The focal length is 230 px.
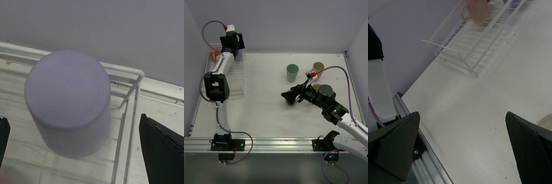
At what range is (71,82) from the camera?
158 mm

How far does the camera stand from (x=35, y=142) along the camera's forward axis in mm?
313

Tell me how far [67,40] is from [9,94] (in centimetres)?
11.7

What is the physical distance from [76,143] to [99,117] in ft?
0.129

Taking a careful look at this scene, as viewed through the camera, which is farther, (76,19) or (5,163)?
(5,163)

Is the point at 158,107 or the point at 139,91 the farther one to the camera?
the point at 158,107

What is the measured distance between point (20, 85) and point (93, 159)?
0.498ft

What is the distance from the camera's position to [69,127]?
5.94 inches

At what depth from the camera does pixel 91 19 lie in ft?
0.845

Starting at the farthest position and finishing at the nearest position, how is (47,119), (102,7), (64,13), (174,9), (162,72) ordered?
(162,72)
(64,13)
(102,7)
(174,9)
(47,119)

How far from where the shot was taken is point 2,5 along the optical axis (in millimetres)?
280

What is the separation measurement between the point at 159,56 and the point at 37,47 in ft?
0.617

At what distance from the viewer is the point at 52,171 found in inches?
11.86

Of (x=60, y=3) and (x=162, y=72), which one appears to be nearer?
(x=60, y=3)

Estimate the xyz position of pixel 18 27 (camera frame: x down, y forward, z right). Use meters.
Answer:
(-0.091, 0.320, -0.103)

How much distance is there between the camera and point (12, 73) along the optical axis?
342 mm

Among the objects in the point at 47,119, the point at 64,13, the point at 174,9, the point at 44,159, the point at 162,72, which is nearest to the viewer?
the point at 47,119

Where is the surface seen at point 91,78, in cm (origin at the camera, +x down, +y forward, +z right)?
(-0.9, 15.9, -0.1)

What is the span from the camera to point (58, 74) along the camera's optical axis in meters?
0.160

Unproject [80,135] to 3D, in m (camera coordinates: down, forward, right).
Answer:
(0.032, 0.167, -0.008)

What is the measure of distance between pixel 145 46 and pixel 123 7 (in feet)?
0.232

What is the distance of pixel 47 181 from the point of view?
0.298 m

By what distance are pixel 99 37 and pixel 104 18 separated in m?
0.039
